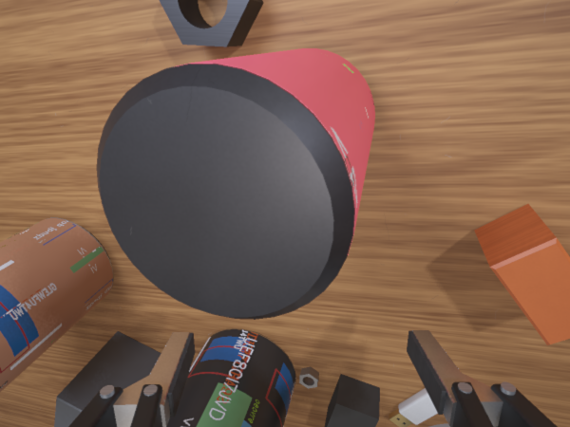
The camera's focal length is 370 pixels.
Input: How far is the can @ <239, 177> away from the block @ <535, 272>? In meters, please. Answer in JSON.
Output: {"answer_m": 0.143}
Input: What's the camera depth reading for point <531, 85>? In meters, please. Answer in JSON.
Output: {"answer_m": 0.162}
Input: Depth of the can @ <239, 177> from the viewer? In meters, please. Answer in JSON.
Output: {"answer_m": 0.079}
Input: I want to know how far the plug @ <413, 410> is from the camera. In meters, please. Answer in JSON.
Output: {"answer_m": 0.249}
Input: What distance separates the nut @ <311, 380> from the camera? In meters, please. Answer in JSON.
Output: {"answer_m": 0.270}
Input: Give the range difference of point <89, 72> relative to the block @ <535, 272>. In meters, please. Answer in JSON.
Output: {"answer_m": 0.055}
Input: Estimate how far from the lens point <506, 324> is. In meters, please. Answer in JSON.
Output: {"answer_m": 0.213}
